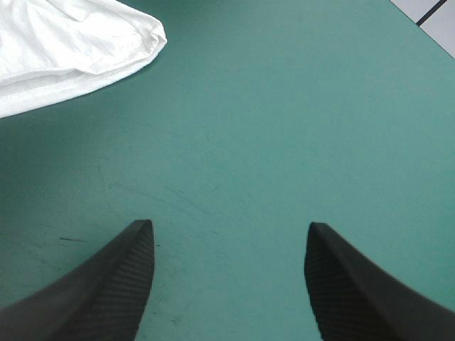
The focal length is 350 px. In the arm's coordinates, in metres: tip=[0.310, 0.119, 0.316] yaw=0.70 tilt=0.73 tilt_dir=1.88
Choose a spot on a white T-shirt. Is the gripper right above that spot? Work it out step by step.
White T-shirt: pixel (65, 49)
Where the gripper would land: (146, 256)
Offset right in the picture: about -0.097 m
Offset up in the picture: about 0.195 m
Picture right, in the arm's axes = (cos(yaw), sin(yaw)) = (cos(0.70), sin(0.70)) = (0.765, 0.644)
Picture up, in the arm's axes = (-sin(yaw), cos(yaw)) = (-0.644, 0.765)
Move = offset right * picture right + offset up * picture up = -0.097 * (0.765, 0.644) + 0.195 * (-0.644, 0.765) = (-0.200, 0.087) m
Target = tip + move = (0.310, 0.119) + (-0.200, 0.087) = (0.110, 0.206) m
Distance to move = sqrt((-0.200)^2 + 0.087^2) = 0.218 m
Lined up (within 0.02 m)? 0.218 >= 0.02, so no
